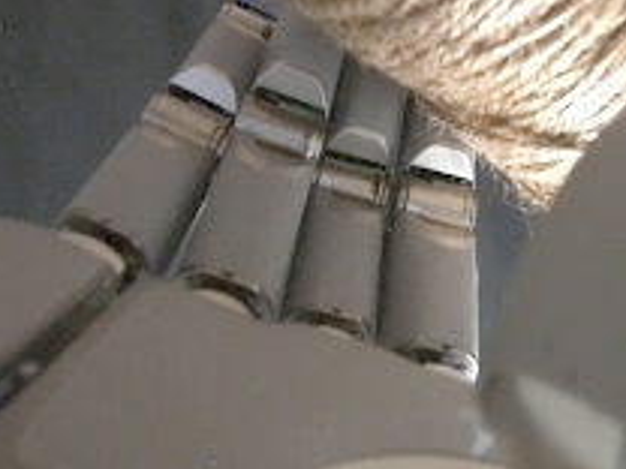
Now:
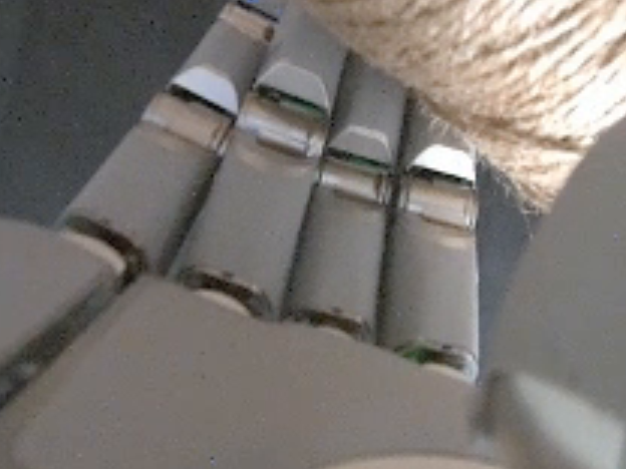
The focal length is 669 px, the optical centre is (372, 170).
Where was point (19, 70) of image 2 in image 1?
out of view
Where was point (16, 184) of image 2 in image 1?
out of view
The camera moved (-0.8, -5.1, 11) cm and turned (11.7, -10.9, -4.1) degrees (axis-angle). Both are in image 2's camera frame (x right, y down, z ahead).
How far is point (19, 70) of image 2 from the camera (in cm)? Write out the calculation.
Match in image 1: out of view, so can't triangulate
Estimated depth ≈ 38.6 cm
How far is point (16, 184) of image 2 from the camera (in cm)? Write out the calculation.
Match in image 1: out of view, so can't triangulate
Estimated depth ≈ 38.8 cm
